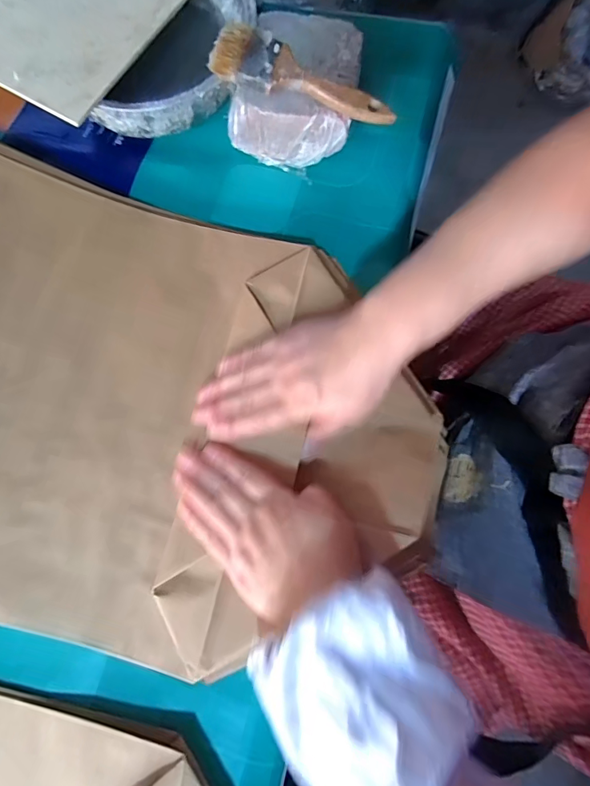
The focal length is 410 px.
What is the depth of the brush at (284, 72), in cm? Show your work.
Edges: (208, 56), (396, 117)
Physical span across the view ≈ 17.9 cm
Span in pixels = √((396 - 208)² + (117 - 56)²) = 198 px
Distance = focal length × physical span / span in pixels = 410 × 17.9 / 198 = 37.1 cm
